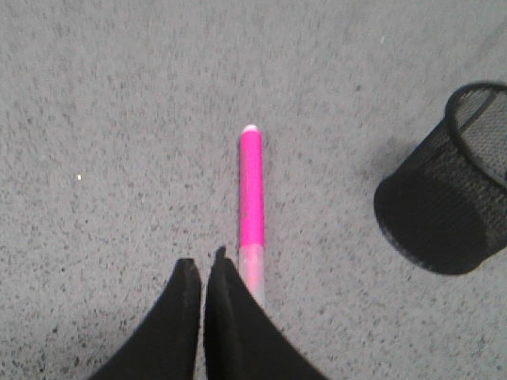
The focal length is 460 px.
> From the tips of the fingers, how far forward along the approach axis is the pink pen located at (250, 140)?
Looks like 214 mm.
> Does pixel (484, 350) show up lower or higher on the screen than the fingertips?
Pixel (484, 350) is lower in the frame.
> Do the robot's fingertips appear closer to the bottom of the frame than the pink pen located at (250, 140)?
Yes.
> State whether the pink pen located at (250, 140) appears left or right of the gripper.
I'm going with right.
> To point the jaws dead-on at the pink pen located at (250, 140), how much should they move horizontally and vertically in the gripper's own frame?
It's 35 mm to the right and 30 mm down in the gripper's frame.
